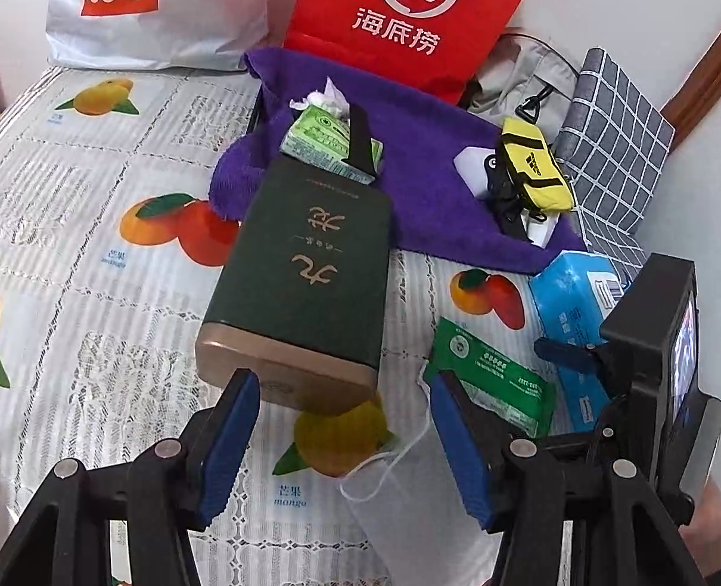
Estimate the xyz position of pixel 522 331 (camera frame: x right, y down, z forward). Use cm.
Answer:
(14.1, 3.4, 29.6)

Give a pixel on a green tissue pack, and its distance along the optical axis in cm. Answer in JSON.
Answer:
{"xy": [331, 141], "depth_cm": 25.9}

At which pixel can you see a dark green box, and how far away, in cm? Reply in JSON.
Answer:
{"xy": [304, 275], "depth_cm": 16.3}

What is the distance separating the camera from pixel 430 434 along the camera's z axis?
21.6cm

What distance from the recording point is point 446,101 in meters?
0.404

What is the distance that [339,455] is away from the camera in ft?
0.621

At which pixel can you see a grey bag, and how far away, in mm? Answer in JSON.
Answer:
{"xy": [524, 73], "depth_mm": 377}

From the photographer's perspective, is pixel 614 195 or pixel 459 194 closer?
pixel 459 194

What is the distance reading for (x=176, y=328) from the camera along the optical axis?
18.8 centimetres

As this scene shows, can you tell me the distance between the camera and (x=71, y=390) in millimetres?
144

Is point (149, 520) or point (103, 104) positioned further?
point (103, 104)

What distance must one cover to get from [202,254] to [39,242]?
11.9 centimetres

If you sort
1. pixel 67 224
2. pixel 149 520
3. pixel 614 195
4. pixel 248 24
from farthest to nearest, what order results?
pixel 614 195
pixel 248 24
pixel 67 224
pixel 149 520

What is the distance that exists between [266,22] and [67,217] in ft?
0.974

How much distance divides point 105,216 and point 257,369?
16.0 cm

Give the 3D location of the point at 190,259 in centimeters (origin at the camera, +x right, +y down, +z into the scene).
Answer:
(-10.5, -2.0, 21.0)

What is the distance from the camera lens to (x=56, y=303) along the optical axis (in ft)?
0.524

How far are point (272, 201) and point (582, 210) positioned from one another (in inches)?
17.52

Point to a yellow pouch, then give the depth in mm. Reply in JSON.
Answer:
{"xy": [533, 165], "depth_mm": 325}

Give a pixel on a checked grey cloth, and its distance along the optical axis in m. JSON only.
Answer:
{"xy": [620, 138], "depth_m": 0.378}

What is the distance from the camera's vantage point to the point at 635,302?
134mm

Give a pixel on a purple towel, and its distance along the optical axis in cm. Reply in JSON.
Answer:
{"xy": [429, 156], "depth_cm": 35.9}

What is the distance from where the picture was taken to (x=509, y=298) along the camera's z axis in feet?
1.007
